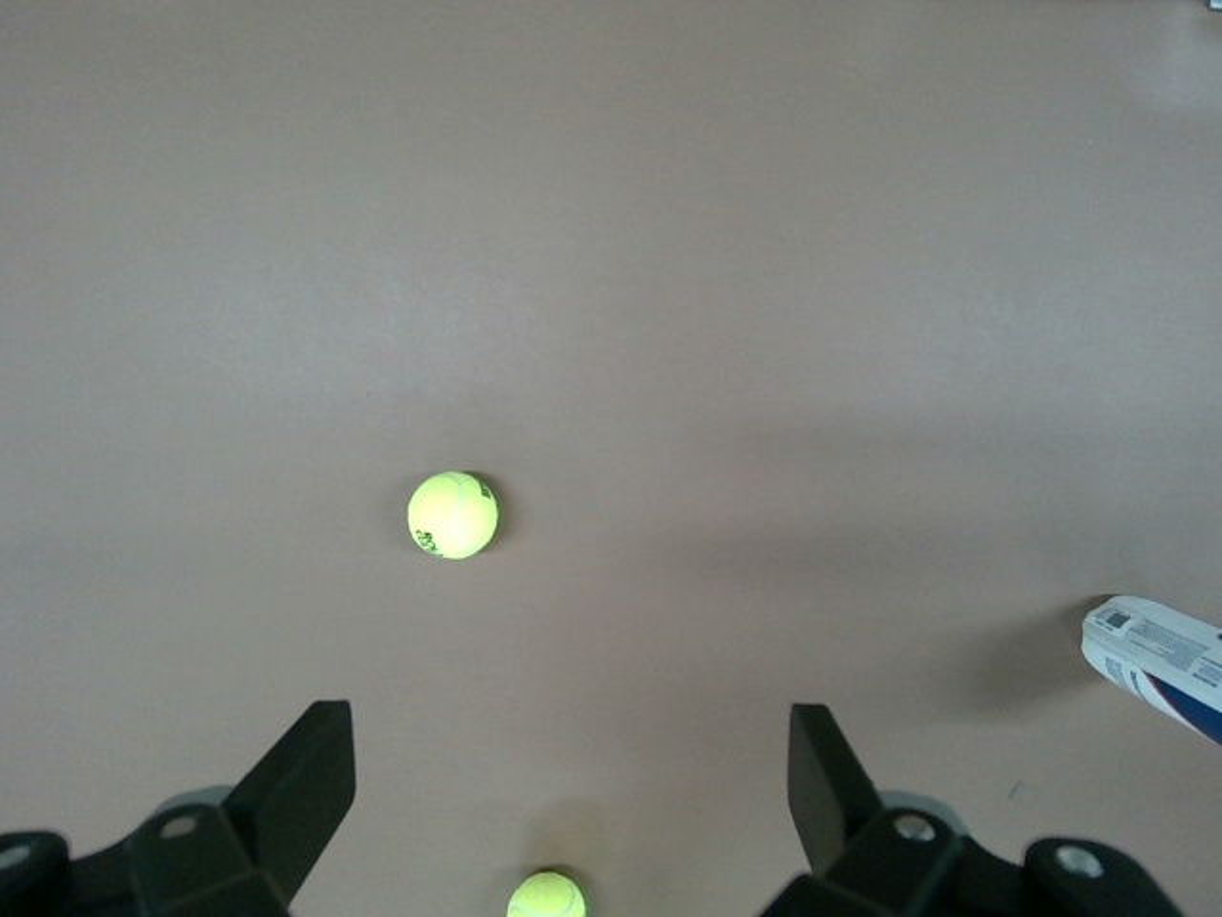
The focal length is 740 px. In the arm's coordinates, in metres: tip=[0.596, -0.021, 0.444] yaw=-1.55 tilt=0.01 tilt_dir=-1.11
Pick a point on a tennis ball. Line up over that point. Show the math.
Tennis ball: at (451, 507)
Going straight down, the gripper lands at: (600, 496)
Offset right in the image ≈ -0.112 m
Offset up in the image ≈ 0.001 m
Image right, in the arm's axes = (cos(yaw), sin(yaw)) = (cos(-1.55), sin(-1.55)) = (0.021, -1.000)
Image up, in the arm's axes = (-sin(yaw), cos(yaw)) = (1.000, 0.021)
Move = offset right · image right + offset up · image up = -0.112 · (0.021, -1.000) + 0.001 · (1.000, 0.021) = (-0.001, 0.112) m
Goal = tip + move = (0.596, -0.021) + (-0.001, 0.112) = (0.595, 0.091) m
Distance to move = √((-0.001)² + 0.112²) = 0.112 m
Lined up before moving (within 0.02 m)? 0.112 ≥ 0.02, so no
